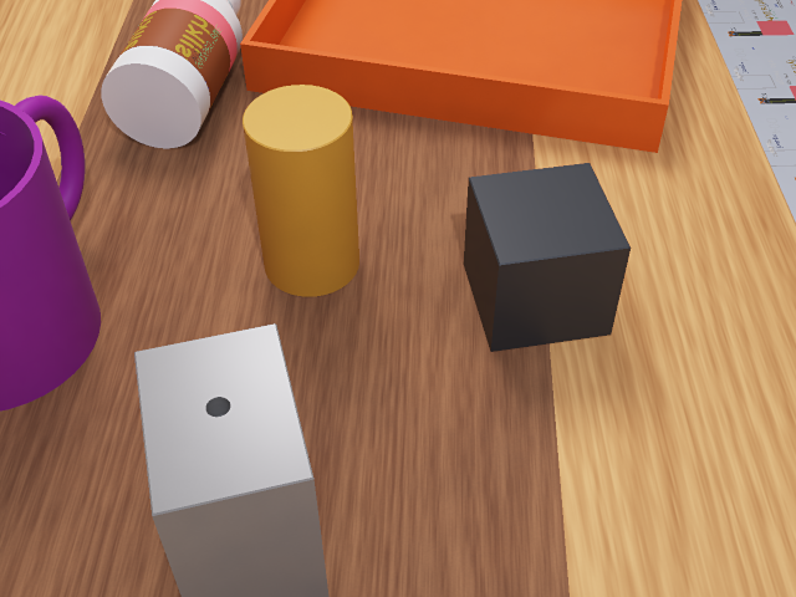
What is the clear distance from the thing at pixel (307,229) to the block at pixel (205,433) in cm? approximately 8.1 centimetres
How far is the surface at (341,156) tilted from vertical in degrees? approximately 0 deg
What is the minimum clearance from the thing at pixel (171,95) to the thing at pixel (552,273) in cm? approximately 14.9 centimetres
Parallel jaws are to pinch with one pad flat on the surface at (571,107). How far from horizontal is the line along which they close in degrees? approximately 0 deg
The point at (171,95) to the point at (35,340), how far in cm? approximately 15.4 centimetres
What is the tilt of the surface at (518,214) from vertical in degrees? approximately 90 deg
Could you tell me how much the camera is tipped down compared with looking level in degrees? approximately 47 deg
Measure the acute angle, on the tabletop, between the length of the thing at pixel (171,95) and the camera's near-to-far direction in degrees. approximately 11 deg
